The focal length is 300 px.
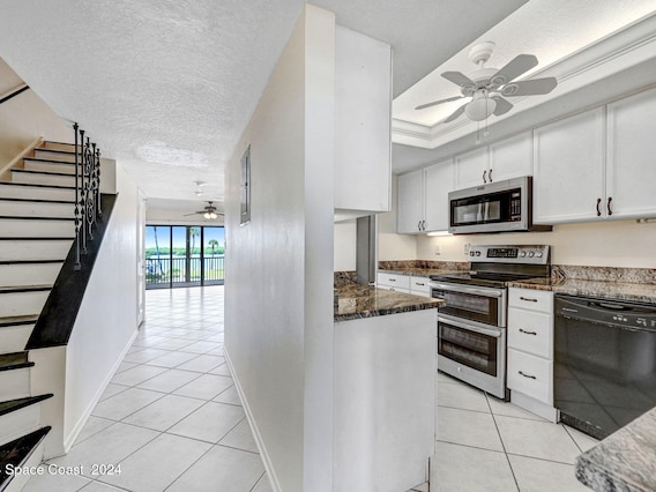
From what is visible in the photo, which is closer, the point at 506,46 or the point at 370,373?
the point at 370,373

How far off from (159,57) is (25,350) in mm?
1815

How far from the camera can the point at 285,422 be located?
1.44 metres

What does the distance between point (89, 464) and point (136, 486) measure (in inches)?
16.5

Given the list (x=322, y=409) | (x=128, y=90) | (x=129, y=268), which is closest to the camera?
(x=322, y=409)

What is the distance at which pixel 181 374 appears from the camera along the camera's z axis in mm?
3061

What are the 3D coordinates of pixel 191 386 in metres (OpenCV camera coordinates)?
(-1.27, 1.30, 2.80)

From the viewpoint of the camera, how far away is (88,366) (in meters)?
2.28

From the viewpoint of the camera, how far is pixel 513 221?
9.21ft

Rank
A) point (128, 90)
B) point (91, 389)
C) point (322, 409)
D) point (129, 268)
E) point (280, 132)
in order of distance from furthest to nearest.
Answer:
point (129, 268) → point (91, 389) → point (128, 90) → point (280, 132) → point (322, 409)

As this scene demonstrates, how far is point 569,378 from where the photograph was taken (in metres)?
2.08

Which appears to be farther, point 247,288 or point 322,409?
point 247,288

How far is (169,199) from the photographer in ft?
19.7

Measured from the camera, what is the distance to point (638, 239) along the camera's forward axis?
2300mm

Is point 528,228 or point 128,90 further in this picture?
point 528,228

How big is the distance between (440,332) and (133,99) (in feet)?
10.5

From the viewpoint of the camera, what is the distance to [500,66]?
232cm

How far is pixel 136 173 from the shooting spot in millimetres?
3934

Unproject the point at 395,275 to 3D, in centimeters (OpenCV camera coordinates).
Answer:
(83, 36, 371)

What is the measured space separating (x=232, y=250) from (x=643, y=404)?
10.7 ft

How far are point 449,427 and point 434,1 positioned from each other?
96.6 inches

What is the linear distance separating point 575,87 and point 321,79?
1924mm

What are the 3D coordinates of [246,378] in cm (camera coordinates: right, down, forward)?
(-63, 102, 233)
